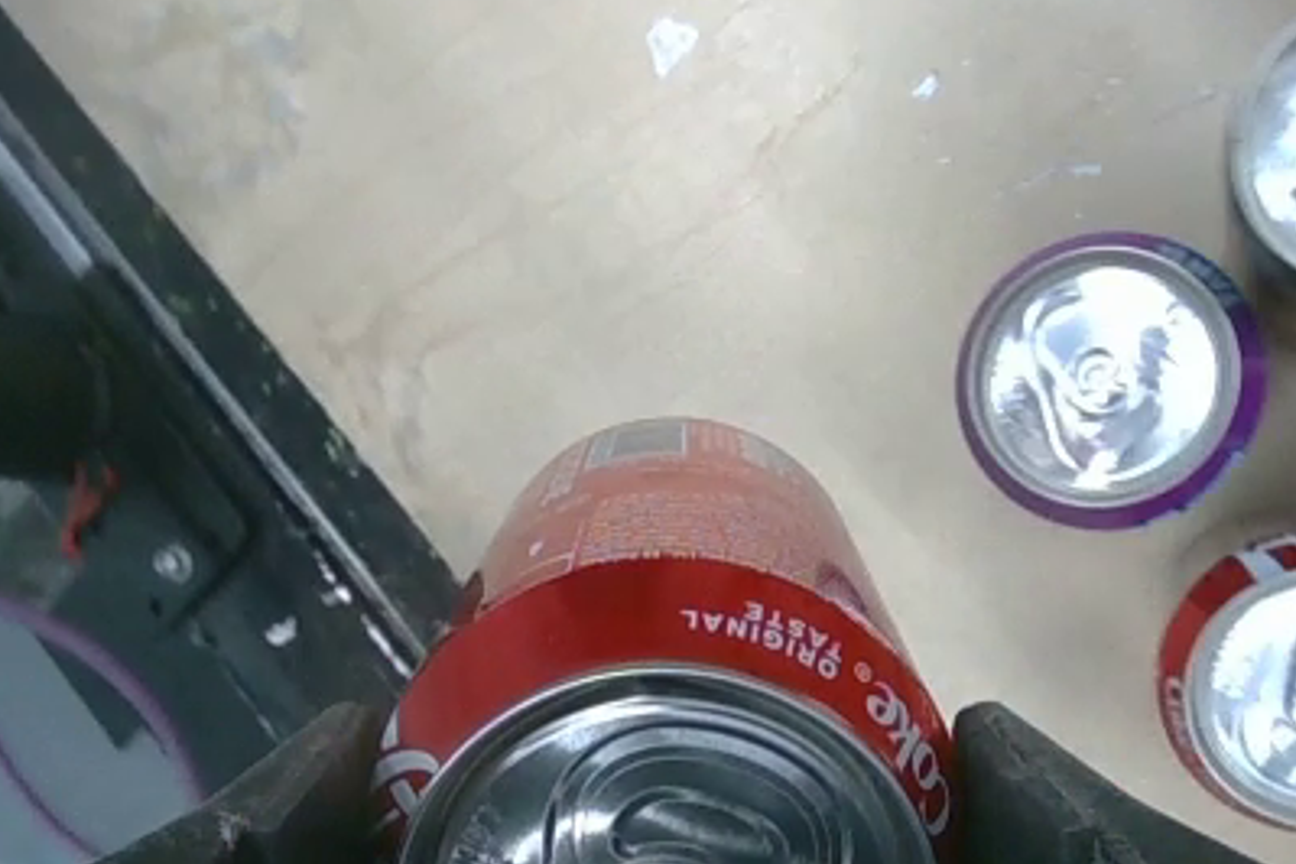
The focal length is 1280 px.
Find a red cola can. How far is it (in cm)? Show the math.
Pixel: (664, 768)
Opposite edges: (383, 812), (949, 767)
Size in pixels = √((949 − 383)² + (812 − 767)²) = 568 px
True size ≈ 5.7 cm
Depth = focal length × true size ÷ size in pixels = 1280 × 5.7 ÷ 568 = 12.8 cm
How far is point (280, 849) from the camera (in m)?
0.10
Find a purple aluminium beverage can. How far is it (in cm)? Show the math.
Pixel: (1109, 375)
Opposite edges: (959, 381), (1265, 381)
Size in pixels = 1265 − 959 = 306 px
True size ≈ 6.2 cm
Depth = focal length × true size ÷ size in pixels = 1280 × 6.2 ÷ 306 = 25.9 cm
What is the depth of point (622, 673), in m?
0.12
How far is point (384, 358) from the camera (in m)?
0.46
